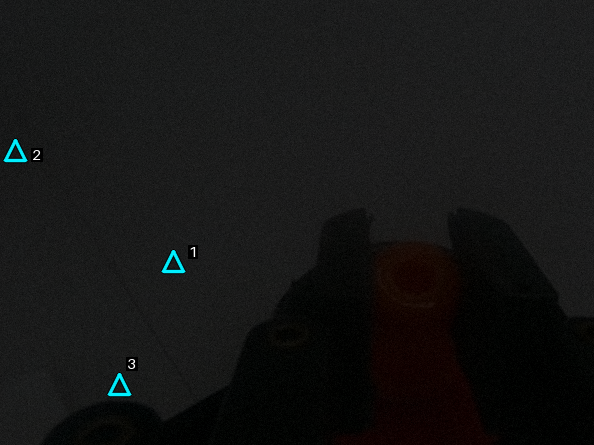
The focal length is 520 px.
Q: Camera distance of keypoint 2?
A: 0.205 metres.
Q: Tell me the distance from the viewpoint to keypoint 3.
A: 0.136 metres.
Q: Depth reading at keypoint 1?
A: 0.161 metres.
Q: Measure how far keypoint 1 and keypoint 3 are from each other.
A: 0.039 metres.
